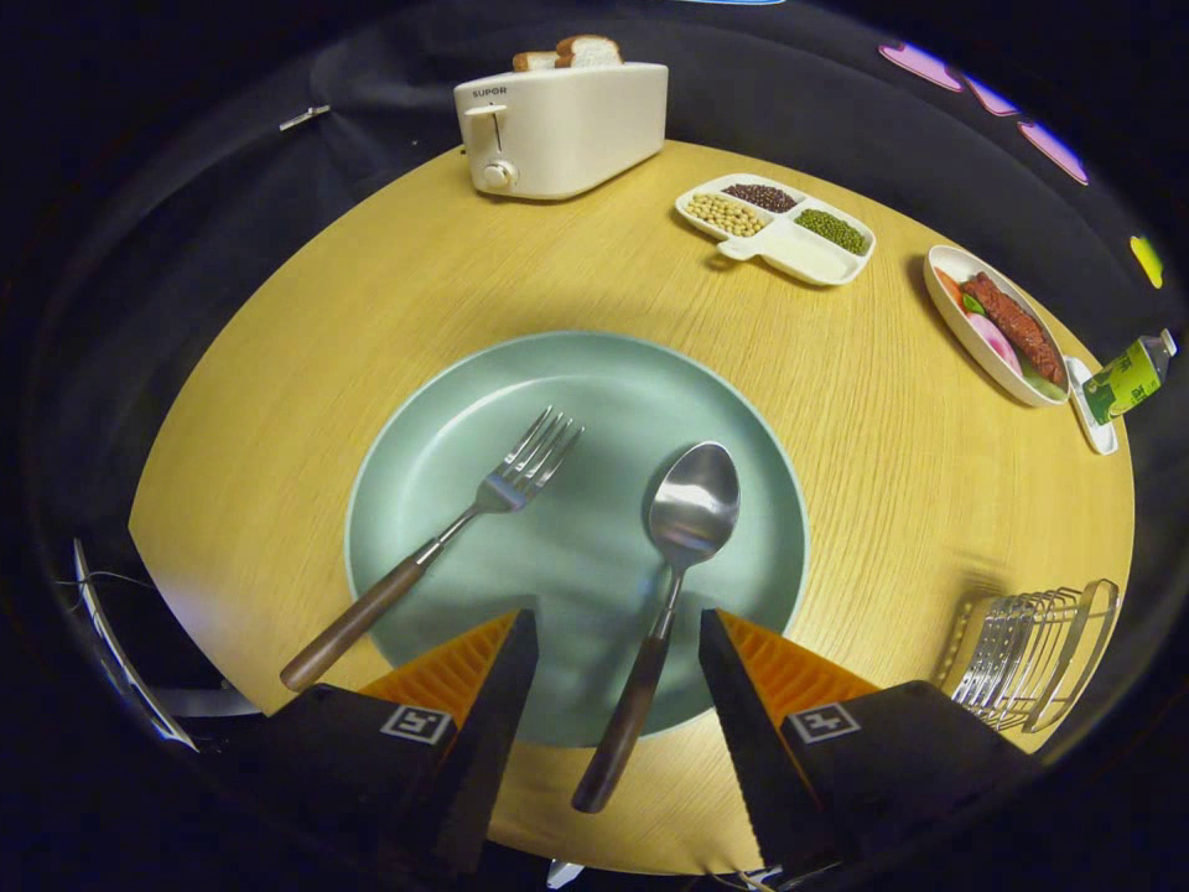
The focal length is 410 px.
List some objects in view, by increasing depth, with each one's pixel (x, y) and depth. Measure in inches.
metal spoon: [694, 511], 6.9 in
green plate: [581, 555], 6.9 in
metal fork: [531, 463], 7.4 in
white divided tray: [785, 245], 9.9 in

